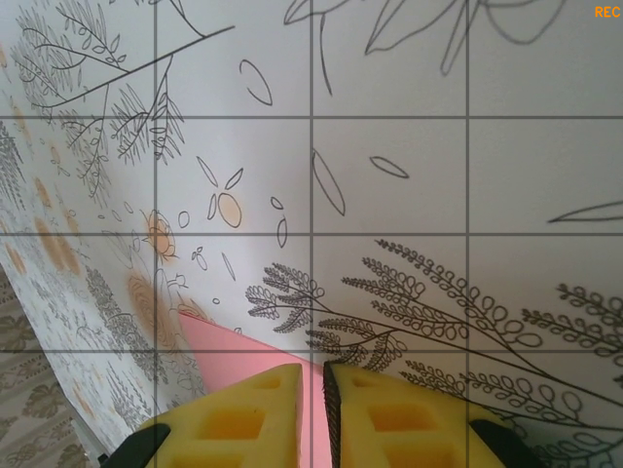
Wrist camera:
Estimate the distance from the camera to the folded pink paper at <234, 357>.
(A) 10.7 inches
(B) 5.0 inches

B

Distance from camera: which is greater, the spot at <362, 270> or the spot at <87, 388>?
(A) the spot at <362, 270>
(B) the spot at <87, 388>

B

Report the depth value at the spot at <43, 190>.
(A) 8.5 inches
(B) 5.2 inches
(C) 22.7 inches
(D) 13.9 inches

A

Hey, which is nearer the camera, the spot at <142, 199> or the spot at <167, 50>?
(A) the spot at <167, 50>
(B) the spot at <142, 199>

A

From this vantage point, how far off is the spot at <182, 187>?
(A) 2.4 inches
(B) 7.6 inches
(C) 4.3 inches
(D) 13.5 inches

C

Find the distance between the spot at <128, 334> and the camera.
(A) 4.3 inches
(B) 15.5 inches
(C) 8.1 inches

C

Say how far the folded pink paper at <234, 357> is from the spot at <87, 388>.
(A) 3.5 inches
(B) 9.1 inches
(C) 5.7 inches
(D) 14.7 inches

D

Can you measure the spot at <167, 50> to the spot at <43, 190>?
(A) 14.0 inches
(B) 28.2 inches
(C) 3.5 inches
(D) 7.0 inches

D

